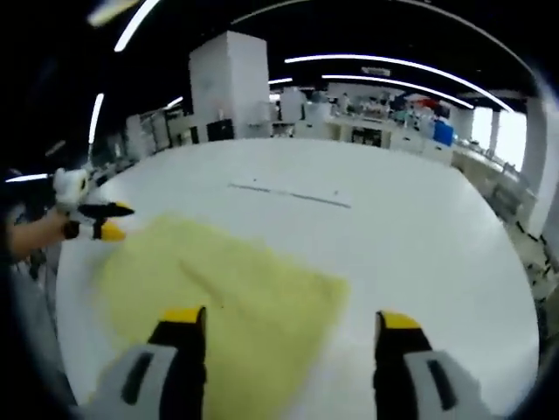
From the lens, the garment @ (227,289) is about 18.5cm away.
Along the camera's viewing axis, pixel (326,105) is 194.0cm out.
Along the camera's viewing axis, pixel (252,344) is 12.9cm out.
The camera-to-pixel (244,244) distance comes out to 25.3cm.
